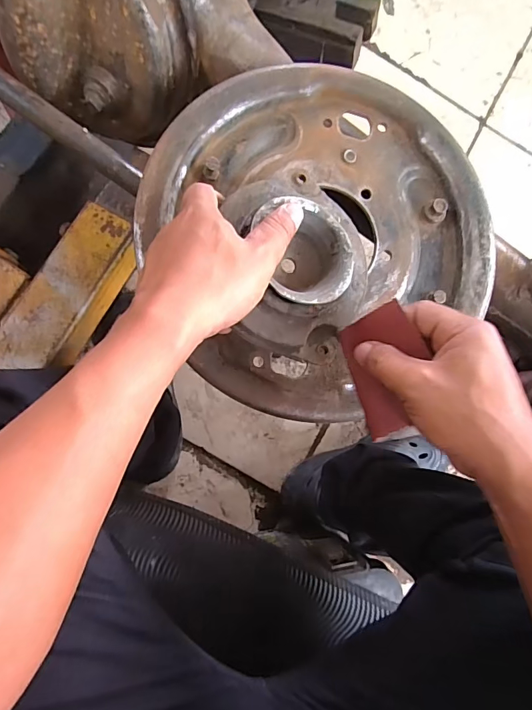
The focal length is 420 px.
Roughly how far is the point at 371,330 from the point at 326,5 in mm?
499

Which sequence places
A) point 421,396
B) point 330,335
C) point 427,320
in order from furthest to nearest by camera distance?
point 330,335, point 427,320, point 421,396

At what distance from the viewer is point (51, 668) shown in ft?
0.732

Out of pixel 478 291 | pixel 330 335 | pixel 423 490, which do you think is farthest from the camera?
pixel 423 490

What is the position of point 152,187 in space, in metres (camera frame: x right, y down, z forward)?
(-0.089, -0.131, 0.330)

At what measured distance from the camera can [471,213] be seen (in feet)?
1.204

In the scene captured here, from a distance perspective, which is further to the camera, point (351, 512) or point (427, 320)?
point (351, 512)

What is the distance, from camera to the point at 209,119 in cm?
34.1

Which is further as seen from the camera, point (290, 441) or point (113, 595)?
point (290, 441)

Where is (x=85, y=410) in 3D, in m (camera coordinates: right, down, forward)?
(-0.082, 0.025, 0.191)

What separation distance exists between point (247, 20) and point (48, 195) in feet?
1.121

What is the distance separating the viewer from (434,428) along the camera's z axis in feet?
0.808

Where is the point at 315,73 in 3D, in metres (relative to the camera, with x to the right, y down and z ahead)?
(0.042, -0.239, 0.358)

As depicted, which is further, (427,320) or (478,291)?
(478,291)

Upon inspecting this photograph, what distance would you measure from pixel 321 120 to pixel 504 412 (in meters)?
0.286

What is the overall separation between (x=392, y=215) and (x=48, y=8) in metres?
0.324

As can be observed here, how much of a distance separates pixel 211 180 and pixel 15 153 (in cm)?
32.4

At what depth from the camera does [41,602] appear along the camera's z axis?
17.4 centimetres

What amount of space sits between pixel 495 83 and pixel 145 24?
0.744 metres

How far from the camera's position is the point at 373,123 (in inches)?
14.72

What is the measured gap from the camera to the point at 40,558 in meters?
0.173

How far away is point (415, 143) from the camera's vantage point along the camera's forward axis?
37.3 cm

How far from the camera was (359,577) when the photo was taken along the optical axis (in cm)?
46.1
